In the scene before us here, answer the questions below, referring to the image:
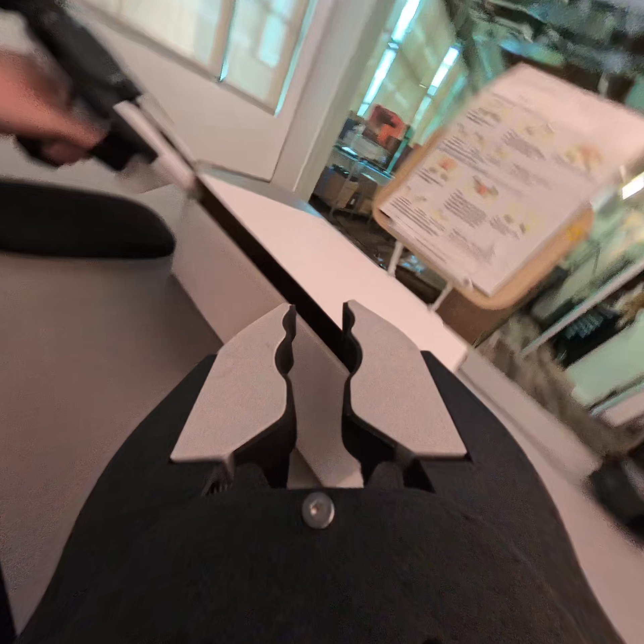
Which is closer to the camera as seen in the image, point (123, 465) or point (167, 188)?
point (123, 465)

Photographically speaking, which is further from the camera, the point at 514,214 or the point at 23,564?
the point at 514,214

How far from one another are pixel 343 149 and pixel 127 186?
161.07 inches

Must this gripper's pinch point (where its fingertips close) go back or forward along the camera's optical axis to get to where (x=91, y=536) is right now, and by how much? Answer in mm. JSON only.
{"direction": "back", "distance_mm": 94}

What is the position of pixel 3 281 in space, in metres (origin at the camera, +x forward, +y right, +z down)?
(0.232, -0.273, -0.035)

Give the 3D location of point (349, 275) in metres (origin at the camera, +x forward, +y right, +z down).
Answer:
(0.292, 0.030, -0.050)

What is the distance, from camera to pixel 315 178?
141.99 inches

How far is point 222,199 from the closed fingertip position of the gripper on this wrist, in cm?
17.9

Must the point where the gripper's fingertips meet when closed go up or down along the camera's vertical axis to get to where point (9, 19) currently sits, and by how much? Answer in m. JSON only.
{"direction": "up", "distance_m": 1.689}

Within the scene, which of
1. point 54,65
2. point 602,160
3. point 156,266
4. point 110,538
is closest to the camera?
point 110,538

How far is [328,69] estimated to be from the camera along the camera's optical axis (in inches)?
112.43

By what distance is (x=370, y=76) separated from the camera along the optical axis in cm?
344.9

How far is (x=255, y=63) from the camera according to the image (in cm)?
262.9

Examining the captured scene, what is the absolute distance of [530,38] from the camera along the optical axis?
3097 mm

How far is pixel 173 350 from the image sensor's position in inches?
10.35

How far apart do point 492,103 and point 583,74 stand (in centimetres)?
517.7

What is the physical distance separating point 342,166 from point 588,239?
178.34 inches

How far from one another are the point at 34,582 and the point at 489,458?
0.217 metres

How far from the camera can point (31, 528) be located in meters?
0.145

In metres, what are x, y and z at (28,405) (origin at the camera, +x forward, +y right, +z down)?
(0.180, -0.196, 0.056)

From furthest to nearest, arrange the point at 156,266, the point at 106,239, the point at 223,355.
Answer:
the point at 156,266, the point at 106,239, the point at 223,355

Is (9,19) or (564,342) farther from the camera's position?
(564,342)

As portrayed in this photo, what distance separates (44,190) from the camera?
307 mm

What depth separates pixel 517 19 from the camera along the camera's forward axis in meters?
3.011

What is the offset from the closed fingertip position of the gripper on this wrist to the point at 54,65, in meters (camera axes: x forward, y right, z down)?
(0.060, -0.201, -0.186)

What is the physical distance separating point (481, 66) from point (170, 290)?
6.452 metres

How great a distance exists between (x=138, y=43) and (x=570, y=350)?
6141 millimetres
